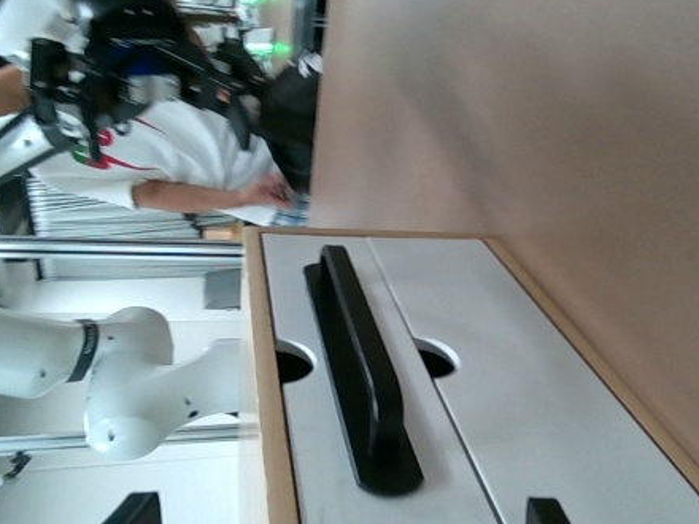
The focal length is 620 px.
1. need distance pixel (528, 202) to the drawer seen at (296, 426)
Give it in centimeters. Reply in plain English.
Straight line: 25.8 cm.
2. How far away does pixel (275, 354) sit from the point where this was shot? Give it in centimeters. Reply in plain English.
The camera is 33.7 cm from pixel (275, 354).
